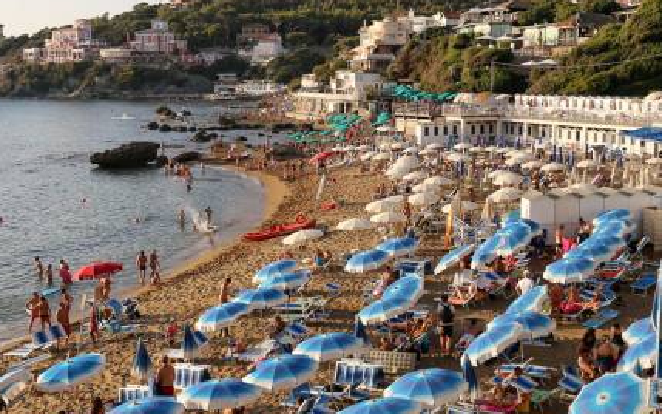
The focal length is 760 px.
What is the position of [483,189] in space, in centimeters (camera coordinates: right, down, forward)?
(673, -78, 3312)

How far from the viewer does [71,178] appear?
53849mm

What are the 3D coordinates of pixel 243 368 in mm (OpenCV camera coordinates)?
(-1773, 3275, 15652)

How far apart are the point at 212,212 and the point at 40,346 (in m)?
20.0

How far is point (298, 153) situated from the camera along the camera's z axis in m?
57.9

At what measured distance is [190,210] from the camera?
38710 mm

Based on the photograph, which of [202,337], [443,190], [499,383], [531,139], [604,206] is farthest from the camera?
[531,139]

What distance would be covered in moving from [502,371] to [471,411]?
5.18 ft

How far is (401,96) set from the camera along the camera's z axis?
6764cm

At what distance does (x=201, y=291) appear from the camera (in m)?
23.0

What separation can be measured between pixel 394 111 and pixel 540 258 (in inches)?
1715

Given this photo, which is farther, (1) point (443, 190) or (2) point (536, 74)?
(2) point (536, 74)

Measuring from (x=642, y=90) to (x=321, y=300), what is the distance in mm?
42188

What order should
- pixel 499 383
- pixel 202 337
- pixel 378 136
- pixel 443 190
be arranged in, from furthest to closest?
pixel 378 136
pixel 443 190
pixel 202 337
pixel 499 383

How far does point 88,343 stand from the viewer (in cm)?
1891

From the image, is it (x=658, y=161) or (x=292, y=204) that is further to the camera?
(x=292, y=204)

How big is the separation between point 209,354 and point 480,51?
58.0 m

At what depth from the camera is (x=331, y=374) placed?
14671 mm

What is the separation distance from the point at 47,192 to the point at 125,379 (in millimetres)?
35025

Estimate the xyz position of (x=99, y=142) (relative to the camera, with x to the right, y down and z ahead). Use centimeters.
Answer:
(-2292, -638, 7732)

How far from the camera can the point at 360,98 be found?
7831cm

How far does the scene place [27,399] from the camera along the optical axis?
51.1ft

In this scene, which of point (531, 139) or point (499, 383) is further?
point (531, 139)
